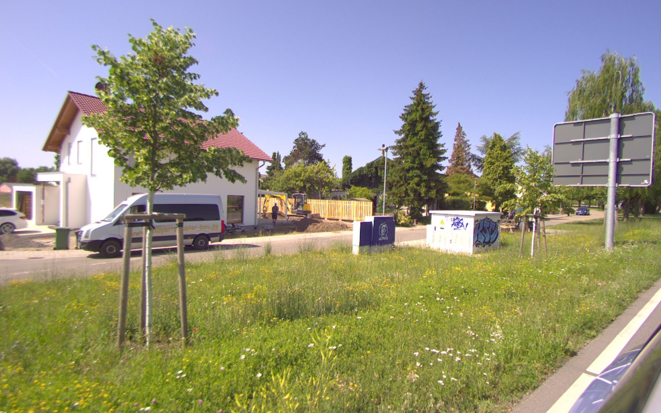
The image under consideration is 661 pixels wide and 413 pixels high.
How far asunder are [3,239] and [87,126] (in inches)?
703

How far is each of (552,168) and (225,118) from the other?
11.8 meters

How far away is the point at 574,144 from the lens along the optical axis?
13.9 meters

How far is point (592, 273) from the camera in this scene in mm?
7737

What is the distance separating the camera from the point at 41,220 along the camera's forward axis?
78.3ft

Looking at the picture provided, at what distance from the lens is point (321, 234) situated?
2410 centimetres

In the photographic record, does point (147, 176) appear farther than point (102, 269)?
No

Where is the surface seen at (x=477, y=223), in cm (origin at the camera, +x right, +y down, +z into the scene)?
(687, 79, 1650)

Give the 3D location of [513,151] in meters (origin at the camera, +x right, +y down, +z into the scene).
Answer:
(24.32, -7.01, 47.14)

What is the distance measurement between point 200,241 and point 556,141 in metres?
15.9

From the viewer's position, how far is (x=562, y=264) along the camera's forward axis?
814 centimetres

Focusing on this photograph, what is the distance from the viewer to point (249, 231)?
26.4 meters

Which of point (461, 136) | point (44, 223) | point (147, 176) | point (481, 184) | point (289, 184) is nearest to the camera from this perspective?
point (147, 176)

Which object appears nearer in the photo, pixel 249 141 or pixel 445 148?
pixel 249 141

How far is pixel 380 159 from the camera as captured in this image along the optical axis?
41.0 meters

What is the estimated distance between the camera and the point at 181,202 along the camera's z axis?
1582cm

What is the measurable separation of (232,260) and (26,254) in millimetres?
9165

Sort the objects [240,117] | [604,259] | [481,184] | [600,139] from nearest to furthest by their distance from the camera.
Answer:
[240,117], [604,259], [600,139], [481,184]

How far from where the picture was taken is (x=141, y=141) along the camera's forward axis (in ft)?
15.1

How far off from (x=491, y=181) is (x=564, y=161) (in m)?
35.5

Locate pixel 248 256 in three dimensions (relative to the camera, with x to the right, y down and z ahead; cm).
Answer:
(-288, 169, 1223)

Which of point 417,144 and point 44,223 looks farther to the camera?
point 417,144

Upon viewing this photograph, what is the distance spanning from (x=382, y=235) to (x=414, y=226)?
17.6 m
